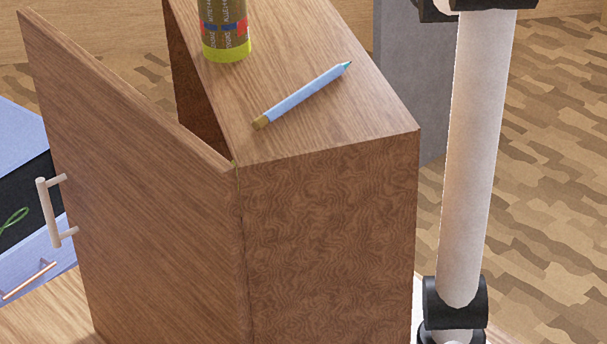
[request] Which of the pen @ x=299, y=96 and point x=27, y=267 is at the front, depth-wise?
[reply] pen @ x=299, y=96
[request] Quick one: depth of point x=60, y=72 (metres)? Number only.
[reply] 0.96
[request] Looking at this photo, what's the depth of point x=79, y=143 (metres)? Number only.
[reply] 1.01
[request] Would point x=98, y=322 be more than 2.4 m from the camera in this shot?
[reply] nope
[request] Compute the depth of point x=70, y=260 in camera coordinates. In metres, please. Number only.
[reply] 1.95
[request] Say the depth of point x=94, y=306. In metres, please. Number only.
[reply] 1.24
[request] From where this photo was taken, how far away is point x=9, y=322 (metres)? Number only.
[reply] 1.31
